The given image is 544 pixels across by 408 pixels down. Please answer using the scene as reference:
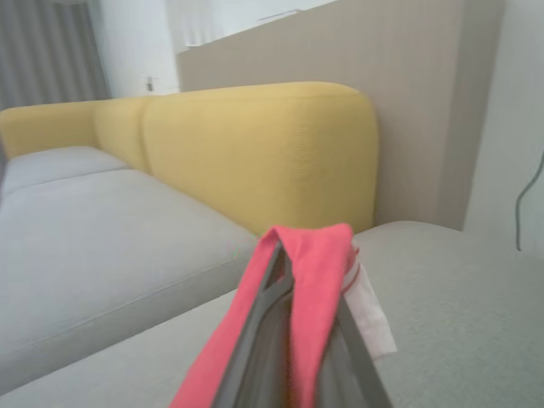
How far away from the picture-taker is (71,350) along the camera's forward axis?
0.46 m

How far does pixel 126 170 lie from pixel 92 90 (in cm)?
233.5

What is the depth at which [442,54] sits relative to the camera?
624 millimetres

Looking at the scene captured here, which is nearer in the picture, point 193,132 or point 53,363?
point 53,363

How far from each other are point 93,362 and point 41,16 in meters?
3.71

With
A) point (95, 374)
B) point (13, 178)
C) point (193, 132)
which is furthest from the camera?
point (13, 178)

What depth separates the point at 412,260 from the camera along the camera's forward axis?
19.33 inches

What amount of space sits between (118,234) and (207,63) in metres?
1.05

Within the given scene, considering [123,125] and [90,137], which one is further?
[90,137]

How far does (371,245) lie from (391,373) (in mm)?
308

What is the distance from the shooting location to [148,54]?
6.674 ft

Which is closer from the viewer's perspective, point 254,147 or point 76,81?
point 254,147

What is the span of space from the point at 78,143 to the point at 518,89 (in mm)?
2792

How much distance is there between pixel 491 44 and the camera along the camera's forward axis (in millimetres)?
684

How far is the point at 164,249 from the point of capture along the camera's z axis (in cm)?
63.4

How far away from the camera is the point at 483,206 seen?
0.84 m

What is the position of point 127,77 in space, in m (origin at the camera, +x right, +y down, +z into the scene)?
(-1.192, -1.050, 2.535)

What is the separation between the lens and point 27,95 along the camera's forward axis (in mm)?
2917

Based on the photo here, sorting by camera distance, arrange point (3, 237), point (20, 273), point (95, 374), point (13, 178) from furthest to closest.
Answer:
point (13, 178) > point (3, 237) > point (20, 273) > point (95, 374)

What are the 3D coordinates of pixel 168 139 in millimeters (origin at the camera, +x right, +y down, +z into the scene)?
(-404, -256, 1200)

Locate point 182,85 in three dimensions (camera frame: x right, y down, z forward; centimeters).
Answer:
(-50.9, -68.2, 174.9)

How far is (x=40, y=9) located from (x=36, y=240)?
326.0 centimetres

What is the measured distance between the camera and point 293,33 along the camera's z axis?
968 millimetres
